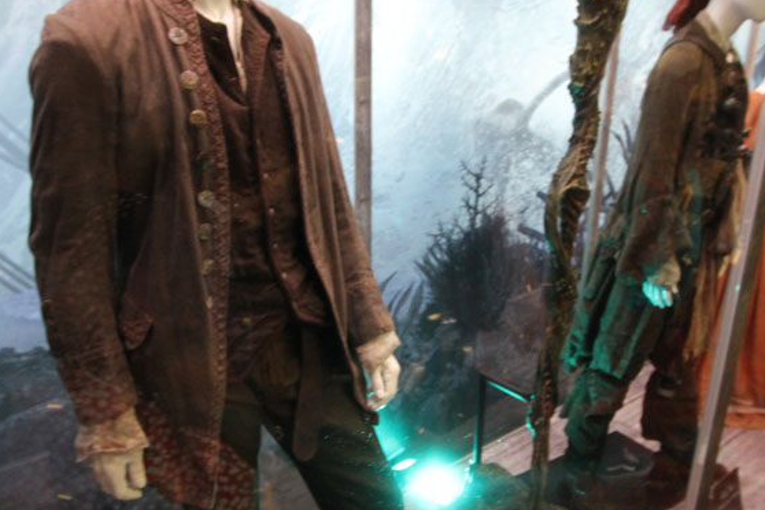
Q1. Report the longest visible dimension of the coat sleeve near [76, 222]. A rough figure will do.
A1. Probably 57 centimeters.

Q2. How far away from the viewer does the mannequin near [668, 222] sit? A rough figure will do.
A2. I'd estimate 195 centimeters.

